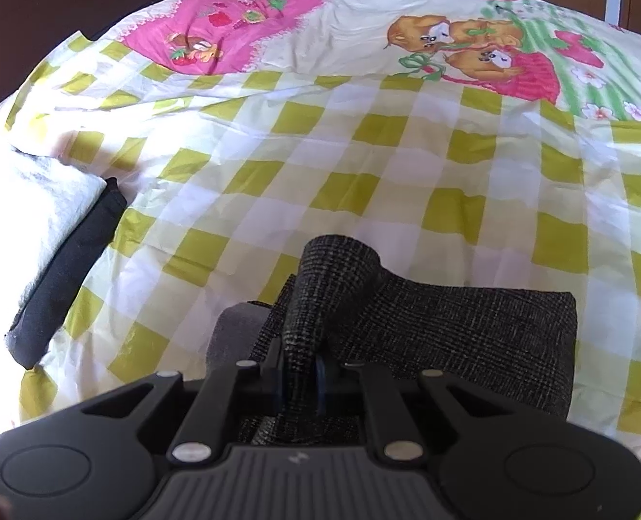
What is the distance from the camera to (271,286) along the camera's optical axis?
31.2cm

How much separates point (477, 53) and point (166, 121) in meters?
0.528

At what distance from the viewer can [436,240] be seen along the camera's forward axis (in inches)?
11.87

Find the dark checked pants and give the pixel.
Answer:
(446, 339)

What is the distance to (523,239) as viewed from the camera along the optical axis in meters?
0.283

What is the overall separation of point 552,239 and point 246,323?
27.0 cm

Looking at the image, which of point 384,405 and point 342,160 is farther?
point 342,160

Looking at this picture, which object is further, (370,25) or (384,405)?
(370,25)

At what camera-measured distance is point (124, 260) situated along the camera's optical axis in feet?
1.203

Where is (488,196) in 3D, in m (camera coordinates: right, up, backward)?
(0.163, 0.061, -0.318)

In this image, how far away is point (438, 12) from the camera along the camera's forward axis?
2.132ft

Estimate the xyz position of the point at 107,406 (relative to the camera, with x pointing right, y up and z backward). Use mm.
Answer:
(-47, -33, -66)

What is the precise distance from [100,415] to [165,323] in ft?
0.871

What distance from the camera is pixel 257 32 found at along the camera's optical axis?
65.8 centimetres

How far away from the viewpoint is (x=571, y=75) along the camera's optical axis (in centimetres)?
42.0

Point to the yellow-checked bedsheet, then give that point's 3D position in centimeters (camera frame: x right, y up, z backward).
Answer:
(350,170), at (3.2, 9.5, -37.8)

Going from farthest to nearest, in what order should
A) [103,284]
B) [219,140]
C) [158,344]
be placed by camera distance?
[219,140], [103,284], [158,344]

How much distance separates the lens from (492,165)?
0.340 meters

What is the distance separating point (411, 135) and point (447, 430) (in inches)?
15.25
